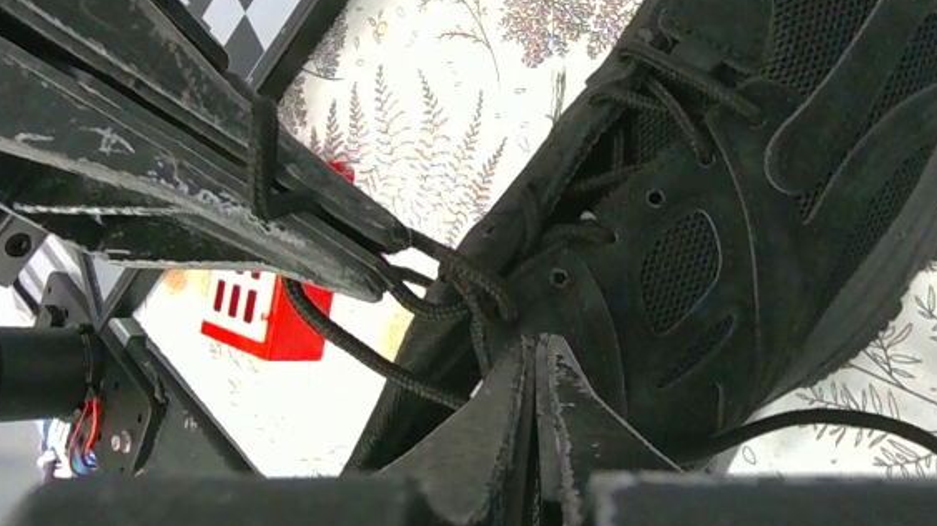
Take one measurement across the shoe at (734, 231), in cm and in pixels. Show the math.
True span ≈ 10.8 cm
Edges: (581, 94), (863, 346)
Apparent span = √((863 − 581)² + (346 − 94)²) = 378 px
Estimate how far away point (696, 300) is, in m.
0.176
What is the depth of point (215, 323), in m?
0.369
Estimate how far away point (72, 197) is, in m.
0.145
